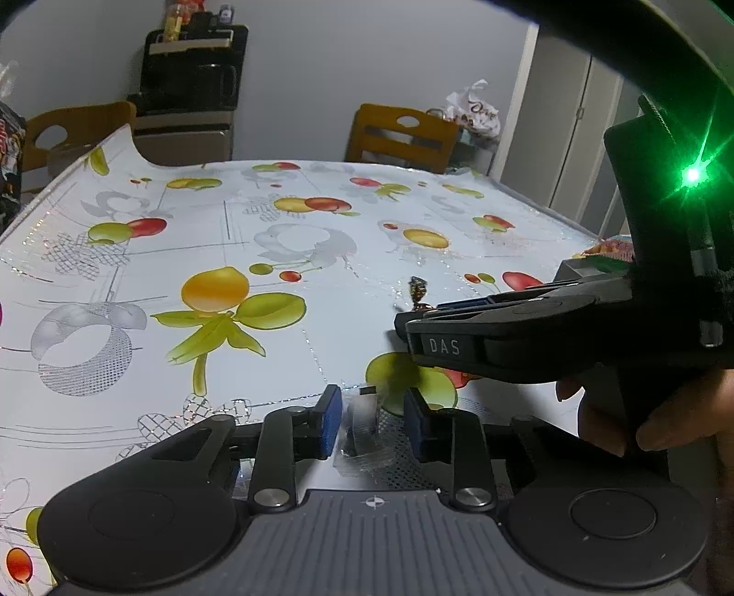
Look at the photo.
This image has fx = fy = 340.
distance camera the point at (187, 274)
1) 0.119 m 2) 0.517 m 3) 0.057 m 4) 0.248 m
4

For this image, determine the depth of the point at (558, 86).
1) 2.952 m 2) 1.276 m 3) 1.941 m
3

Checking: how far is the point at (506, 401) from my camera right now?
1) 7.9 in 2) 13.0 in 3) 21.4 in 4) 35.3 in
1

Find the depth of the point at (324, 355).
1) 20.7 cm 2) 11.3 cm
1

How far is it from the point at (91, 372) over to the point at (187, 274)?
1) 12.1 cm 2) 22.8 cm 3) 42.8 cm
1

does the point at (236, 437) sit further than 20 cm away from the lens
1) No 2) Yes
1

